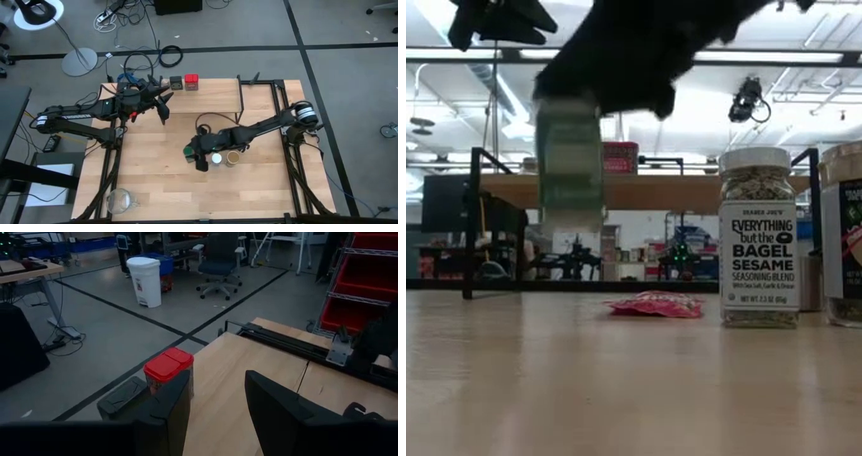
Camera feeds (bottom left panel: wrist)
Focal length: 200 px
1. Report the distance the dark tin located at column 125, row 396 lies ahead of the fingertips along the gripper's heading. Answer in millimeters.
Close to 98 mm.
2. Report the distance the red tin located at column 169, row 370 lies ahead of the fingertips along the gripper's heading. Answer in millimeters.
Close to 142 mm.
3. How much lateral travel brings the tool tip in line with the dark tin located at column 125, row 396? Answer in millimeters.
Around 96 mm left.
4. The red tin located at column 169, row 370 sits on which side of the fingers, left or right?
For the red tin located at column 169, row 370, it's left.
